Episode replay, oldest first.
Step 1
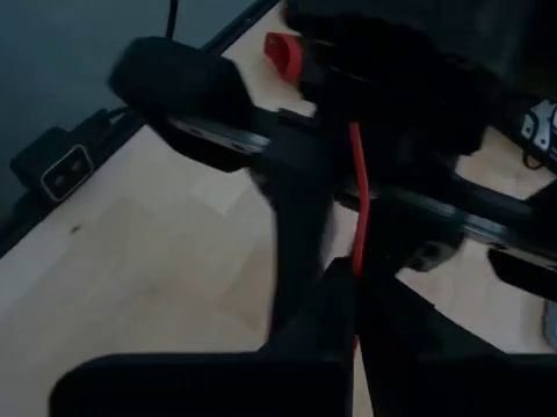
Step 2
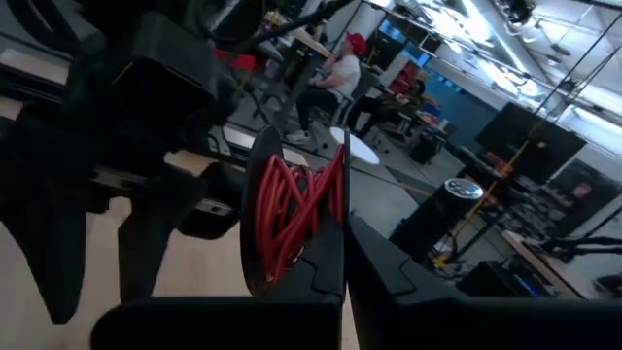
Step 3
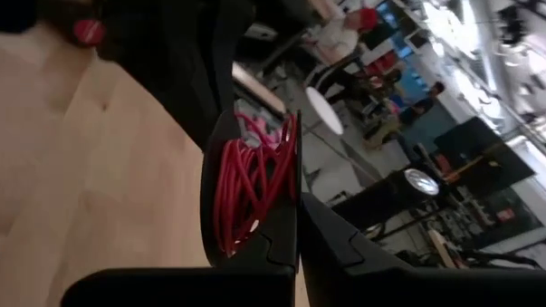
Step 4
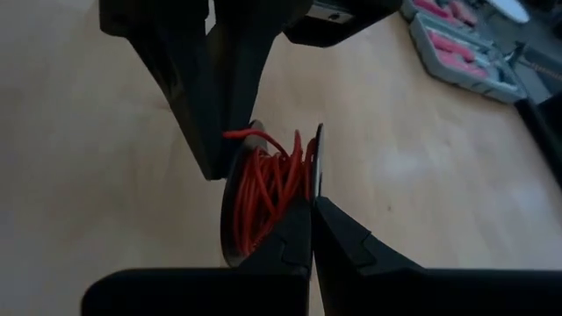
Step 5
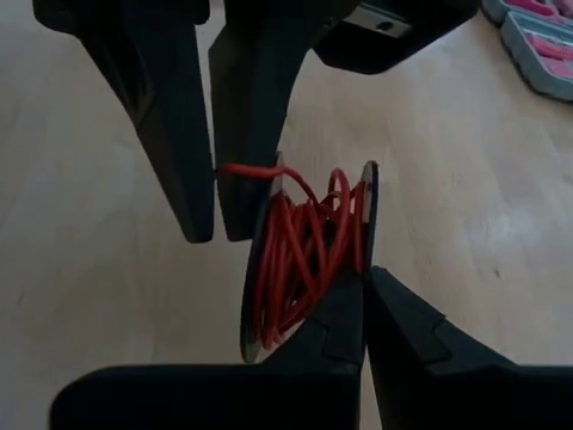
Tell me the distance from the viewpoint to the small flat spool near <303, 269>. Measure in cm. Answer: 11 centimetres
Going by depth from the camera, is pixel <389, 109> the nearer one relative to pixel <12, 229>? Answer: No
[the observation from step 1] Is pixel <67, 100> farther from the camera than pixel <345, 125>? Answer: Yes
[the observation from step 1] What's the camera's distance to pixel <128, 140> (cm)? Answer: 39 centimetres
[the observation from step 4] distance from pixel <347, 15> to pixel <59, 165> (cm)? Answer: 18 centimetres
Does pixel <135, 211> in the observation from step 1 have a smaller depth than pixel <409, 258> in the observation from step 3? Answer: Yes
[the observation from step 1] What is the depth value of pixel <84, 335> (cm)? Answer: 31 centimetres
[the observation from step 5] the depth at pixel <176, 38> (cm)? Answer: 9 centimetres
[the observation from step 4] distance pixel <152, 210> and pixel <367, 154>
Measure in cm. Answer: 19 centimetres
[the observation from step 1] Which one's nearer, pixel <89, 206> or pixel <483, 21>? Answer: Pixel <483, 21>
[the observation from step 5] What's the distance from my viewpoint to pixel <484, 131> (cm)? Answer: 32 centimetres
